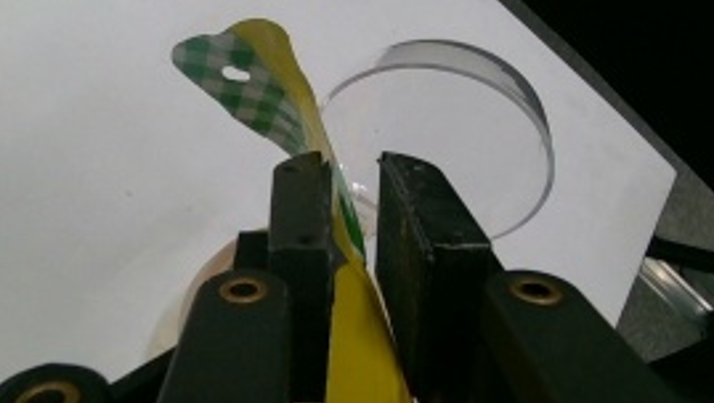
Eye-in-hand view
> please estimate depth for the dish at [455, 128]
The dish at [455, 128] has a depth from the camera of 7.5 inches.
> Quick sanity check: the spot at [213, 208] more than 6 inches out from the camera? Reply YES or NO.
YES
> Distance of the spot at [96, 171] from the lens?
From where the picture was taken, the spot at [96, 171] is about 11.2 inches away.
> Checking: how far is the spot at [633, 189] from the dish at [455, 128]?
distance from the spot at [633, 189] to the dish at [455, 128] is roughly 13.2 inches
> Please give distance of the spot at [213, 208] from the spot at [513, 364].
Between the spot at [213, 208] and the spot at [513, 364], the distance is 10.2 inches.
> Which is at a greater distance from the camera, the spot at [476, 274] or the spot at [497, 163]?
Depth comparison of the spot at [476, 274] and the spot at [497, 163]: the farther is the spot at [497, 163].
